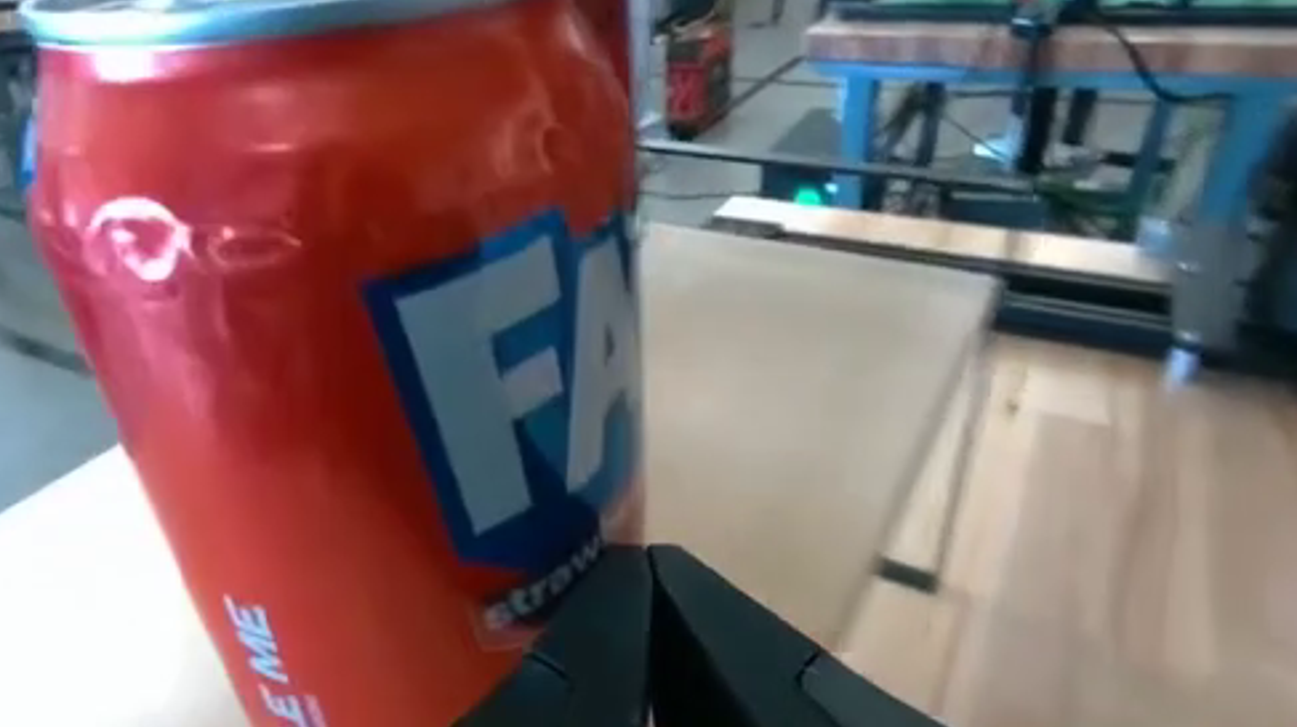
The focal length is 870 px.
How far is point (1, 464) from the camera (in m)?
2.078
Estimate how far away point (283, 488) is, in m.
0.091
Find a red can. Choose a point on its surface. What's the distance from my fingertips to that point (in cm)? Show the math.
Where the fingertips would meet: pixel (650, 588), depth ~ 11.0 cm
Red can: pixel (336, 153), depth ~ 7.6 cm
Ahead = object depth - fingertip depth = 7.6 - 11.0 = -3.4 cm
Right of the fingertips ~ -3.1 cm
Down from the fingertips ~ -4.4 cm
Straight-line distance = sqrt(ahead**2 + right**2 + down**2) = sqrt((-3.4)**2 + (-3.1)**2 + (-4.4)**2) = 6.4 cm
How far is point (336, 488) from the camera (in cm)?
9.1
